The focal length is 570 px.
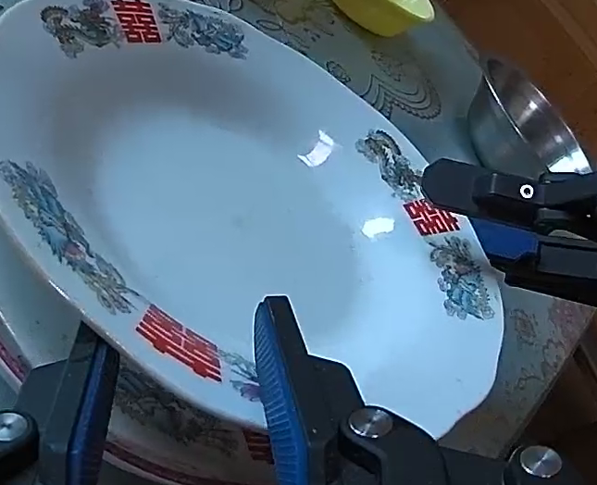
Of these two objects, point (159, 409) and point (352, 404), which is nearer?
point (352, 404)

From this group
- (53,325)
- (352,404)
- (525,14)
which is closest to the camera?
(352,404)

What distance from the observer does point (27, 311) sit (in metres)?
0.122

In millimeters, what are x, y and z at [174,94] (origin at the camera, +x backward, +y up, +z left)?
(-213, 57, 48)

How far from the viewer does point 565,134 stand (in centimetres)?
49.5

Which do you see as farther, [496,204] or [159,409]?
[496,204]

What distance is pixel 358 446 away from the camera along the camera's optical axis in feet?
0.264

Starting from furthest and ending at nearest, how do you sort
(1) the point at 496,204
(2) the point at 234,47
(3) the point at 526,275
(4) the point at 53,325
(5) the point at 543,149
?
(5) the point at 543,149
(3) the point at 526,275
(2) the point at 234,47
(1) the point at 496,204
(4) the point at 53,325

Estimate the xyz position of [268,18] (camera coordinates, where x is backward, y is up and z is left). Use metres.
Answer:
(-0.370, 0.153, 0.017)

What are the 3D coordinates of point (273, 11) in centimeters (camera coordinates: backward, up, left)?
(-38.2, 16.3, 1.4)

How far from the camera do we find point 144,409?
13.0 centimetres

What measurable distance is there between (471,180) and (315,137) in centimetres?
7.1

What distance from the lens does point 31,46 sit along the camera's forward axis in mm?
157

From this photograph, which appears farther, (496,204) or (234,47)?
(234,47)

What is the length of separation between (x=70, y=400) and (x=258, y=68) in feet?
0.592

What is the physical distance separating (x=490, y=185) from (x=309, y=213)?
71 mm

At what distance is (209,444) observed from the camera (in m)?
0.138

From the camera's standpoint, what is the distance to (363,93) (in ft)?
1.298

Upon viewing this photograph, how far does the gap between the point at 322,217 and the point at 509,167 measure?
260 mm

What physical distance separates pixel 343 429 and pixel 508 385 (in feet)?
0.913

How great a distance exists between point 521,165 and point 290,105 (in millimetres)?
255

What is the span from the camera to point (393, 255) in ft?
0.744

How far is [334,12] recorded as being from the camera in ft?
1.468
